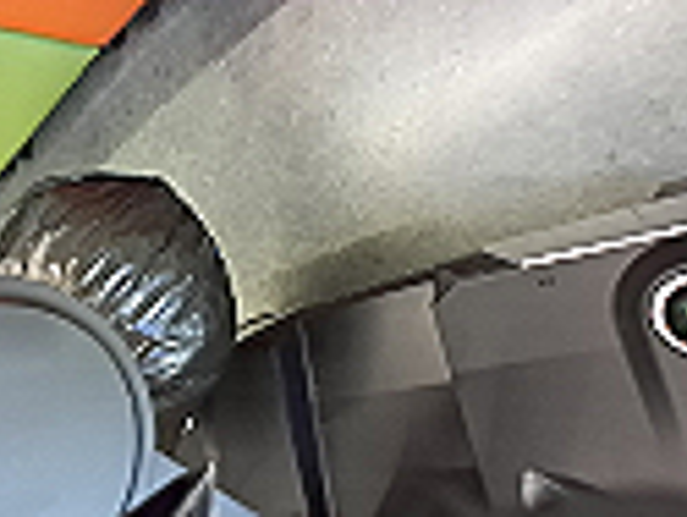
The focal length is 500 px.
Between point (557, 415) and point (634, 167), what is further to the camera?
point (634, 167)

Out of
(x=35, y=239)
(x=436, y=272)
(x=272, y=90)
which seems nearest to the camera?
(x=35, y=239)

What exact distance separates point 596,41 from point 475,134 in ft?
0.52

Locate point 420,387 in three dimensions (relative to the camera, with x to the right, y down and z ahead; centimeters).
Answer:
(7.0, 12.0, 46.7)

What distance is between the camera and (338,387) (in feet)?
1.72

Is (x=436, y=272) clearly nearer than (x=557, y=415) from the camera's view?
No

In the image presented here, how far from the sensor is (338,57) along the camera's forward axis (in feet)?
2.42

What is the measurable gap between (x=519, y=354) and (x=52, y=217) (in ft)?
1.28

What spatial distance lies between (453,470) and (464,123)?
0.42 metres

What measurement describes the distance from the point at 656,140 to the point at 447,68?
254 mm

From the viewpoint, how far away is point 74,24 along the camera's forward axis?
78.6cm

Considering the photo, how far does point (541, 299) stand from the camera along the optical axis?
1.199ft

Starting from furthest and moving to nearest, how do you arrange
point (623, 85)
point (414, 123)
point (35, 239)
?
point (414, 123)
point (623, 85)
point (35, 239)

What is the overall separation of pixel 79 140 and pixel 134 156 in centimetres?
22.5

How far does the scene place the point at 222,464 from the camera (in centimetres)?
57.0

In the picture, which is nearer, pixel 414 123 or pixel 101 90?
pixel 414 123

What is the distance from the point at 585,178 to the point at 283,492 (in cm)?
48.3

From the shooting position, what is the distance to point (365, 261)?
75.4cm

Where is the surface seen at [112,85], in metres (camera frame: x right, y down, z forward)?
(-0.502, -0.378, 1.041)

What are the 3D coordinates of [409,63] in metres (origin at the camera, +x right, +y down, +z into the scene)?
(0.089, -0.267, 0.688)

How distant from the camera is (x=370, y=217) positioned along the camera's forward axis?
2.433ft

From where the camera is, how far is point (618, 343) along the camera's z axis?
0.34m

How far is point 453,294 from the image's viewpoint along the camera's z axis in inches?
16.01
